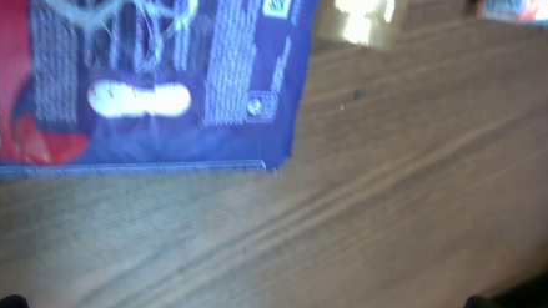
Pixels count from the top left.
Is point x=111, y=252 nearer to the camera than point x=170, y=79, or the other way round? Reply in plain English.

I'd say point x=170, y=79.

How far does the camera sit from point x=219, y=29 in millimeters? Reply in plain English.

About 121 millimetres.

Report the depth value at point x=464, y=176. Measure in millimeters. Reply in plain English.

It's about 298 millimetres away.

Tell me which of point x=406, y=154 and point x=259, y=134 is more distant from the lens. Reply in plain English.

Looks like point x=406, y=154.

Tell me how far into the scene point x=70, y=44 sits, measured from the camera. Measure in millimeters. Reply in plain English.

Point x=70, y=44 sits about 104 millimetres away.

